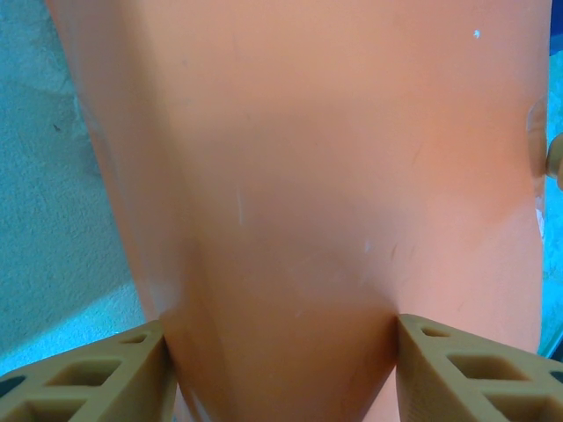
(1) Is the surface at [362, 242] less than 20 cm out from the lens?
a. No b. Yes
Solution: b
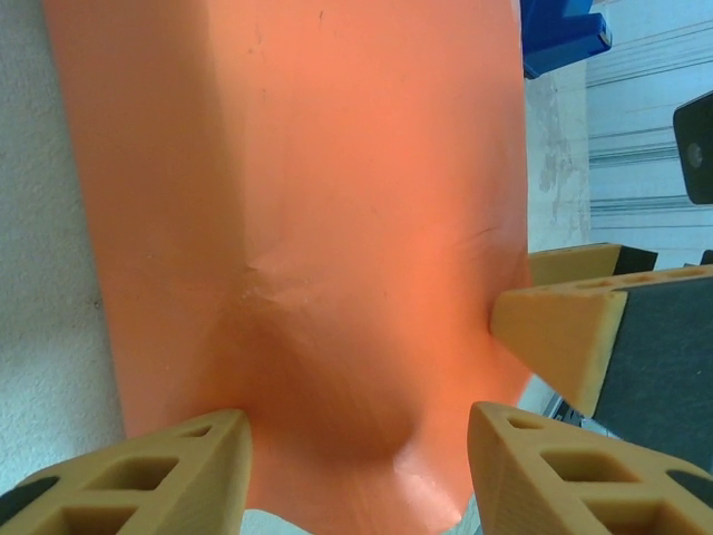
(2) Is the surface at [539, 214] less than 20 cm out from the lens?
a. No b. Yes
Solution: a
